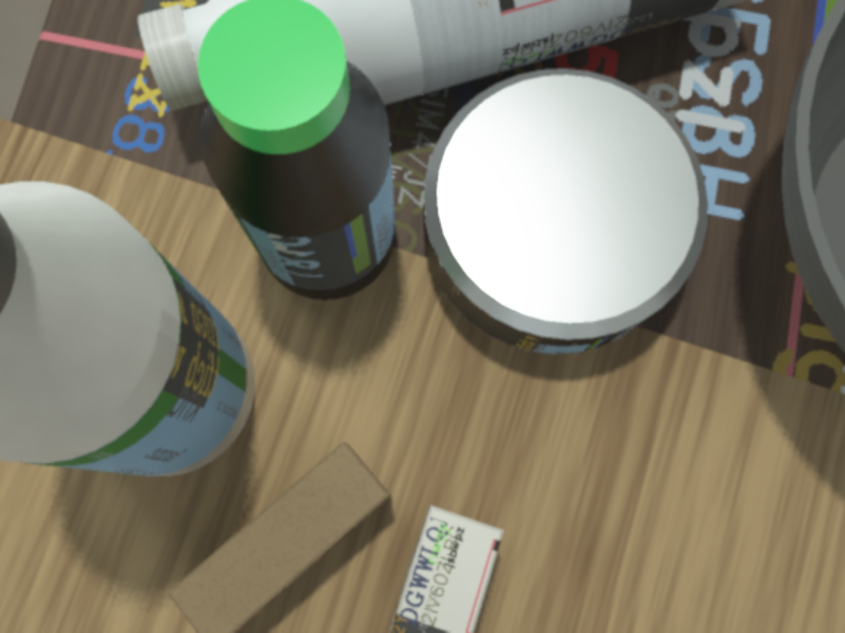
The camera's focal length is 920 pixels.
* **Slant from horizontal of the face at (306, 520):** 0°
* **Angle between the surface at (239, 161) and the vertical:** 22°
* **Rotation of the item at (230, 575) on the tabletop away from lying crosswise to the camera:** 41°
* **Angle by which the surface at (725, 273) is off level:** 0°
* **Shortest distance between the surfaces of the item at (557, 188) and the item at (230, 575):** 5.4 cm
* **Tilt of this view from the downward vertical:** 11°
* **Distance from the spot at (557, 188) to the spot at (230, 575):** 14.4 cm
